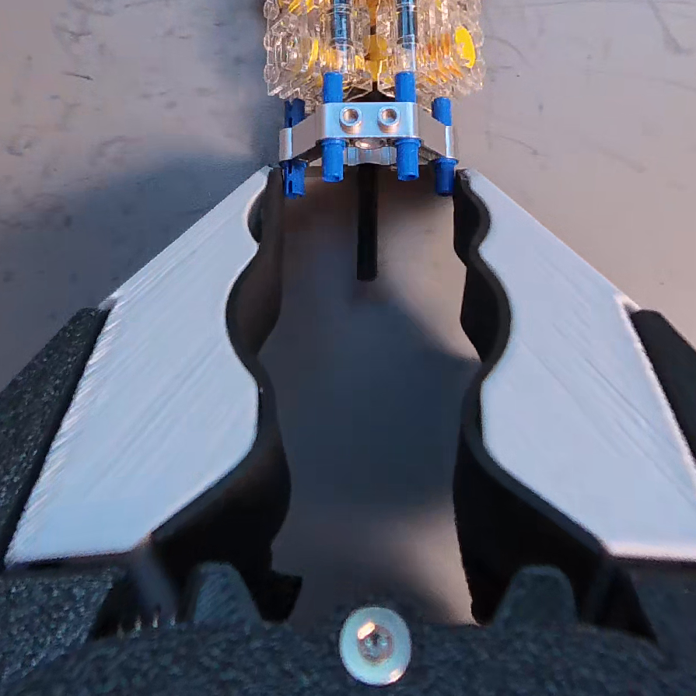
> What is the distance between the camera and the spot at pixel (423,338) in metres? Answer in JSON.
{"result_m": 0.149}
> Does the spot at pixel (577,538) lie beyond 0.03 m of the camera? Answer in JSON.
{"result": true}
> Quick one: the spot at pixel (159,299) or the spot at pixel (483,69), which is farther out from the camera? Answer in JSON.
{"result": "spot at pixel (483,69)"}
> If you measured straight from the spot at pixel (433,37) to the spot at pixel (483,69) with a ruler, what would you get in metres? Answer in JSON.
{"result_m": 0.015}
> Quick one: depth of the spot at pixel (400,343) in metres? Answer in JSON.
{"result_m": 0.149}
